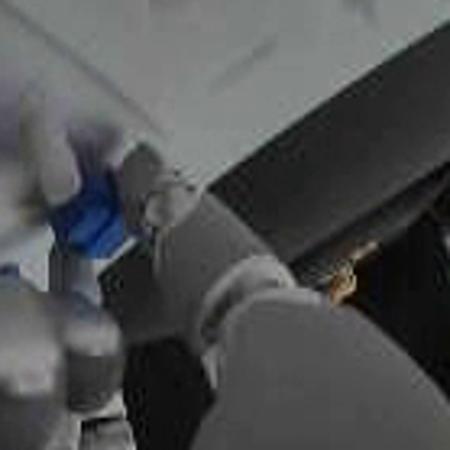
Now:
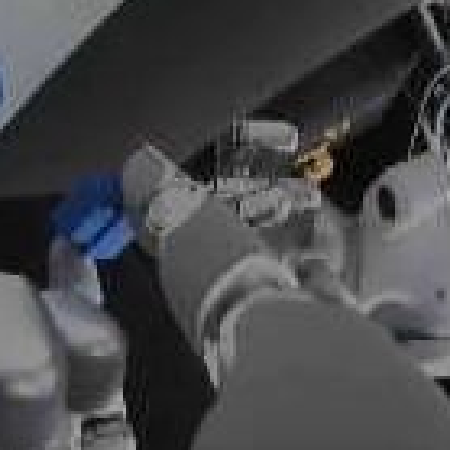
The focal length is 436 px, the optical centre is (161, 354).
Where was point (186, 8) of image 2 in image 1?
[254, 189]
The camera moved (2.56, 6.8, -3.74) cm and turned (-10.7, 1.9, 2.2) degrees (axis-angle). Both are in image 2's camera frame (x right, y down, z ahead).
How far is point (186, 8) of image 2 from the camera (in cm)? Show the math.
Same point in image 1: (254, 189)
Lens distortion: too large to triangulate
Estimated depth ≈ 26.4 cm
